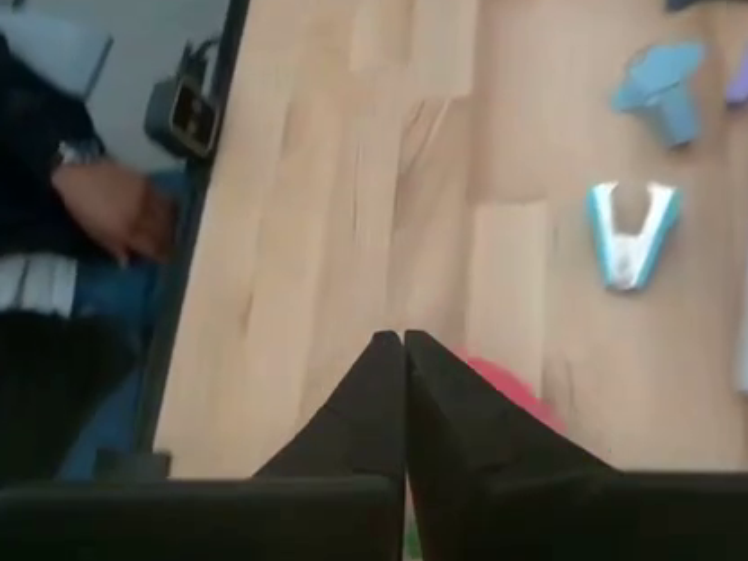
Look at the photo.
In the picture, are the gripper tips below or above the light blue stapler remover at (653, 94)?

Below

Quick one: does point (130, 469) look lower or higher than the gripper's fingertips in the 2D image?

Lower

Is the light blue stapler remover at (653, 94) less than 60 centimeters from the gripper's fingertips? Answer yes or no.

Yes

